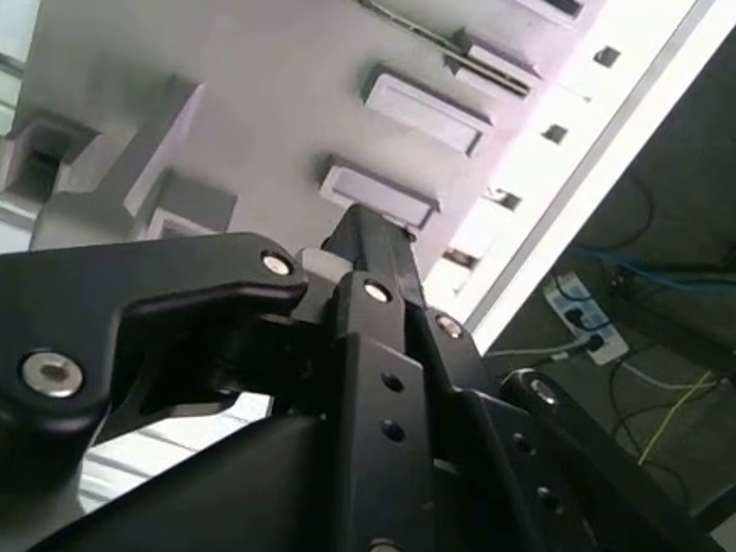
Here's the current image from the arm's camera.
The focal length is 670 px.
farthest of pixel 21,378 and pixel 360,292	pixel 360,292
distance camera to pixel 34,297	7.9 centimeters
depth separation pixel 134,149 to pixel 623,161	10.7 centimeters
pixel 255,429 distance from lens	8.6 centimeters
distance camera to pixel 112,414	9.5 centimeters
